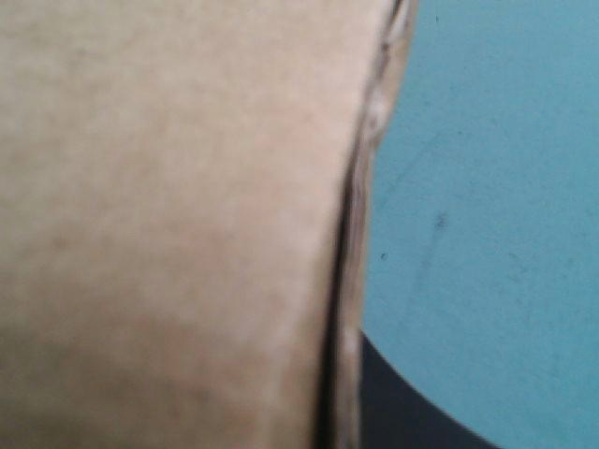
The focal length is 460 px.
Input: Give the depth of the spot at pixel (x=513, y=82) relative to the camera.
1. 281 mm 2. 521 mm 3. 151 mm 4. 82 mm
Output: 1
Input: Does the camera see the spot at pixel (x=583, y=208) from a shorter distance than the spot at pixel (x=406, y=351)?
1. Yes 2. No
Output: 2
Input: Compute the depth of the spot at pixel (x=481, y=260) in camera coordinates.
1. 234 mm 2. 125 mm
Output: 1
Input: what's the real distance the spot at pixel (x=437, y=166) to the spot at pixel (x=583, y=208)
1. 48 mm 2. 130 mm 3. 79 mm 4. 214 mm
Output: 3
Input: Estimate how far from the lens the spot at pixel (x=437, y=166) is.
1. 138 mm 2. 472 mm 3. 255 mm
Output: 3
Input: does the spot at pixel (x=592, y=356) exceed 100 mm in distance from the camera
1. No 2. Yes
Output: 2
Input: Where along the depth axis is the spot at pixel (x=463, y=293), counting from the camera?
1. 28 mm 2. 112 mm 3. 227 mm 4. 56 mm
Output: 3
